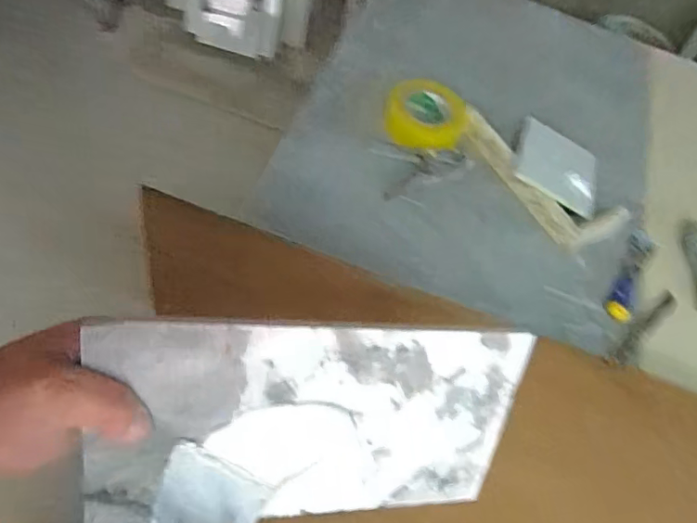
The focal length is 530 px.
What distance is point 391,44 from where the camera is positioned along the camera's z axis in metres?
1.078

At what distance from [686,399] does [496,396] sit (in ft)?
1.446

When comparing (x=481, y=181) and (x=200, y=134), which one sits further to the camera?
(x=200, y=134)

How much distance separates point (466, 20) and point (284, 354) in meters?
0.966

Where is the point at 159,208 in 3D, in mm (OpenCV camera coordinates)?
(-239, -67, 681)

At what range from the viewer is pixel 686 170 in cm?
124.6

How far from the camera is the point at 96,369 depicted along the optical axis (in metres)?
0.281

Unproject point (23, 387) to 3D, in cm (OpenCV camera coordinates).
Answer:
(-15.7, 6.1, 26.0)

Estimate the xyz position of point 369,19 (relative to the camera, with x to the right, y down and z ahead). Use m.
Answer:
(0.043, -0.477, 1.065)

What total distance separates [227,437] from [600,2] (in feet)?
6.713

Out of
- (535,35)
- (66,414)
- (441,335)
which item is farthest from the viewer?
(535,35)

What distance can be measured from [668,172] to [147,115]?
5.588ft

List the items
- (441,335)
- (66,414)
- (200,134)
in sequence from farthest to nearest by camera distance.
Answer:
(200,134) → (441,335) → (66,414)

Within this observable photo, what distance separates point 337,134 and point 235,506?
2.150ft

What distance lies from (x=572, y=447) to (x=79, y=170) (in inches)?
80.17

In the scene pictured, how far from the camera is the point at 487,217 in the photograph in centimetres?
79.2

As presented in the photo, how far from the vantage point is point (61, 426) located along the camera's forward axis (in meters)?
0.271

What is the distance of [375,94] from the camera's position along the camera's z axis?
0.908 meters

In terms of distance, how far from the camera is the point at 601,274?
78.6 cm

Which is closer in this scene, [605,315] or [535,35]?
[605,315]

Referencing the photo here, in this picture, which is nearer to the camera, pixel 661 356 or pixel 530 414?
pixel 530 414

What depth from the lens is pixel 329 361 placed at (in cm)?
32.1

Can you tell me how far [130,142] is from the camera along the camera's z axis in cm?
204.6
